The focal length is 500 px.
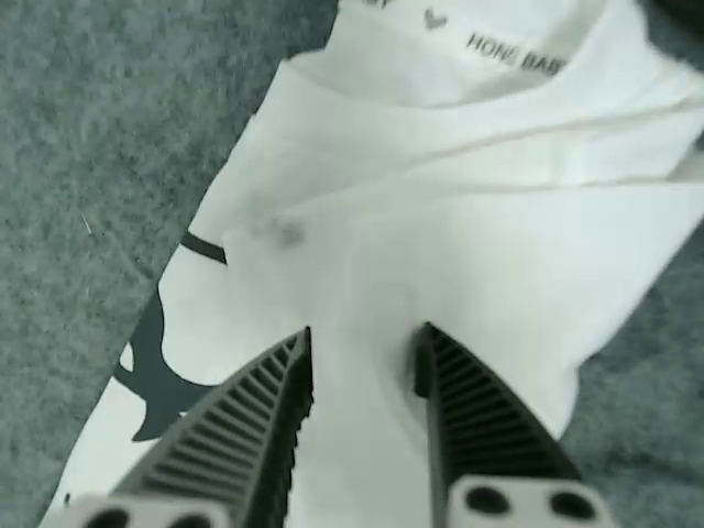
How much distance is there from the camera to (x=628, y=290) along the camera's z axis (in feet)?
0.451

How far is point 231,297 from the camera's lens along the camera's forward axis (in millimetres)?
159

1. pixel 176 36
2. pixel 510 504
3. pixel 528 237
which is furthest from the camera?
pixel 176 36

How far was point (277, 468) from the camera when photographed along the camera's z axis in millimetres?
93

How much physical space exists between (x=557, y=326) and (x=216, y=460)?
98 mm

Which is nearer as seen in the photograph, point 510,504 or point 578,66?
point 510,504

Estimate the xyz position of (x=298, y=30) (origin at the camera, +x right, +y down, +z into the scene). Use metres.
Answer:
(-0.016, -0.076, 0.161)

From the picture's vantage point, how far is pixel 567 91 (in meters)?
0.139

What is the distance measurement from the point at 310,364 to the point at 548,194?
0.080m

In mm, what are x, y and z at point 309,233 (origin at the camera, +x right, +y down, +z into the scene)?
(-12, -10, 153)

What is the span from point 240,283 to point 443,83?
88mm

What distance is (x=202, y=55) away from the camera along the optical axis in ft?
0.548

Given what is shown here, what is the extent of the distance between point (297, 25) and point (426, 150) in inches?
2.36

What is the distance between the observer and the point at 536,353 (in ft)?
0.459

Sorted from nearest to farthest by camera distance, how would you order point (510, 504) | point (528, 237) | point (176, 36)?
point (510, 504) < point (528, 237) < point (176, 36)

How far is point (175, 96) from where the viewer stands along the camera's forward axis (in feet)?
0.556

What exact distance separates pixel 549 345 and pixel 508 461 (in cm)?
6.4

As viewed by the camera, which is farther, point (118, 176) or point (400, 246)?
point (118, 176)

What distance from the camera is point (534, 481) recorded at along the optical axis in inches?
3.11

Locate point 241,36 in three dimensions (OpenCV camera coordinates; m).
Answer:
(-0.036, -0.075, 0.164)

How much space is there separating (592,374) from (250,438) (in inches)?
4.18

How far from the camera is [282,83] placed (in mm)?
157
